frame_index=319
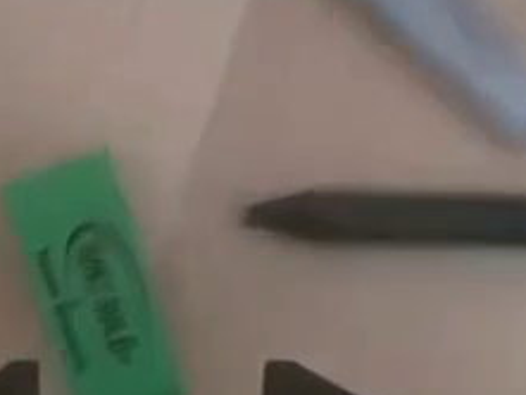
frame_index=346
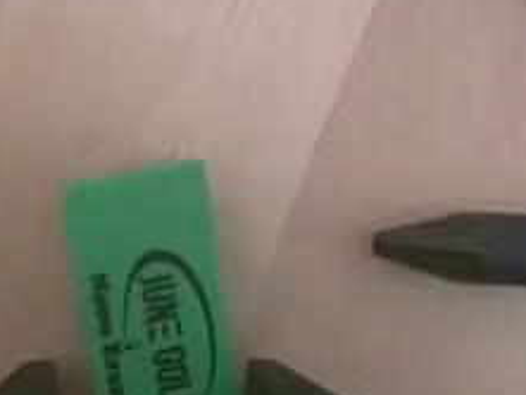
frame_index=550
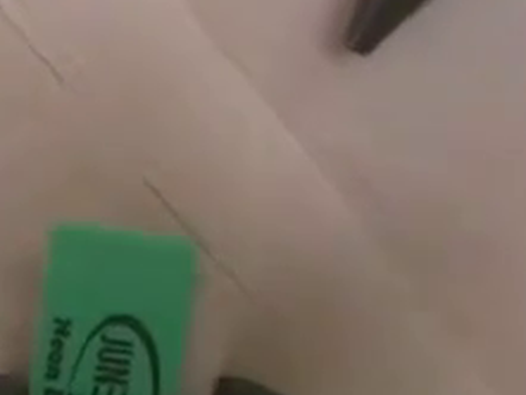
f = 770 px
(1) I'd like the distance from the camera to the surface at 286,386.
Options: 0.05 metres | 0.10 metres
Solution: 0.10 metres
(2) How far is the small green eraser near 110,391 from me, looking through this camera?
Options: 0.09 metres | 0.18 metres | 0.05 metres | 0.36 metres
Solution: 0.09 metres
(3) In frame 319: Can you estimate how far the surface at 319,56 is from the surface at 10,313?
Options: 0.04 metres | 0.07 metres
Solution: 0.07 metres
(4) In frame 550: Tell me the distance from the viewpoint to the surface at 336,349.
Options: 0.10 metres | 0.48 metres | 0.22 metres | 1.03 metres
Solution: 0.10 metres
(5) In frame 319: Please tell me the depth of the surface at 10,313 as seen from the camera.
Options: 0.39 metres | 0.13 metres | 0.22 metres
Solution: 0.13 metres
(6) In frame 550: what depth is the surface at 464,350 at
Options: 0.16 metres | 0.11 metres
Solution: 0.11 metres
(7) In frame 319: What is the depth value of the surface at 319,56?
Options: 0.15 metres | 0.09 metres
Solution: 0.15 metres
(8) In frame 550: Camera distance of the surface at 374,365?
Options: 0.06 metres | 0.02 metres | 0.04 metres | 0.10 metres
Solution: 0.10 metres
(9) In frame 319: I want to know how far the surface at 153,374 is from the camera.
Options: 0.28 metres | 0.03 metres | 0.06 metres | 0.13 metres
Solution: 0.13 metres
